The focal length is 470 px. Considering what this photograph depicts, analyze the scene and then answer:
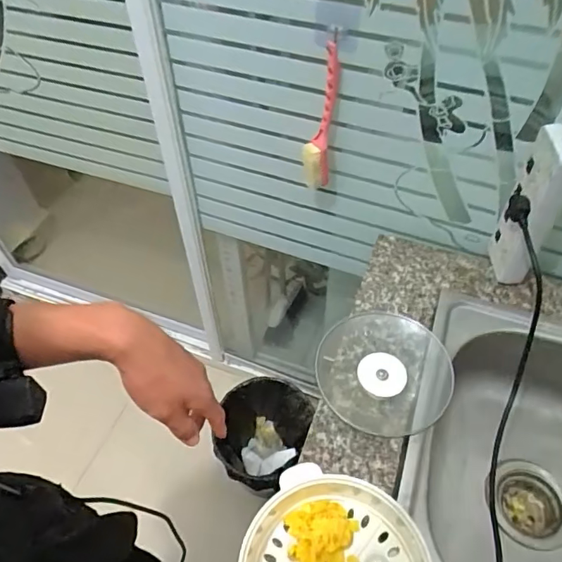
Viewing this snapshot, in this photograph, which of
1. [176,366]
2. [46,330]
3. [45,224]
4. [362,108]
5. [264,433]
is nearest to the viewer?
[46,330]

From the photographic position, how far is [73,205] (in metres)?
2.00

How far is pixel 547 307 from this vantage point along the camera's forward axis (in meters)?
0.65

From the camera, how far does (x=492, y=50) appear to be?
20.62 inches

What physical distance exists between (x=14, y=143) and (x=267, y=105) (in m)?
0.72

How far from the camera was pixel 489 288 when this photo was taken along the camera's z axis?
2.238 feet

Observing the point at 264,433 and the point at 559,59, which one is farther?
the point at 264,433

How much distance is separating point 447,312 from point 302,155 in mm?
324

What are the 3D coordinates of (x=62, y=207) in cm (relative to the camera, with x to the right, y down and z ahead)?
(-93.7, -31.6, 201.4)

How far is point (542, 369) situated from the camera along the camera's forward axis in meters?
0.67

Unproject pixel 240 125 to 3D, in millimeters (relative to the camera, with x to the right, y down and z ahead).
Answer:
(-67, -255, 772)

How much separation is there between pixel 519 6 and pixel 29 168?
194.4 cm

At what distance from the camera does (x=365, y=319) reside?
64.1 centimetres

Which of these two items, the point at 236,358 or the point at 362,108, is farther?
the point at 236,358

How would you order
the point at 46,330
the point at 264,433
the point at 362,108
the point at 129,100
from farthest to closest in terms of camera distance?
the point at 264,433 → the point at 129,100 → the point at 362,108 → the point at 46,330

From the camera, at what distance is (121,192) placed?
6.389 feet

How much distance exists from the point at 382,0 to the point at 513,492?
678 mm

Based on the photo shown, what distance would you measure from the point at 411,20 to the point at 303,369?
1.03 metres

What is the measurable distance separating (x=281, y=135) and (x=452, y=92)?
266mm

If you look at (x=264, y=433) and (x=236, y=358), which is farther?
(x=236, y=358)

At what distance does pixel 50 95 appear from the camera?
944 mm

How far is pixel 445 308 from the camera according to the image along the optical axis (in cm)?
66.5

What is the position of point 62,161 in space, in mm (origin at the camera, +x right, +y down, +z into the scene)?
(-505, -278, 1089)
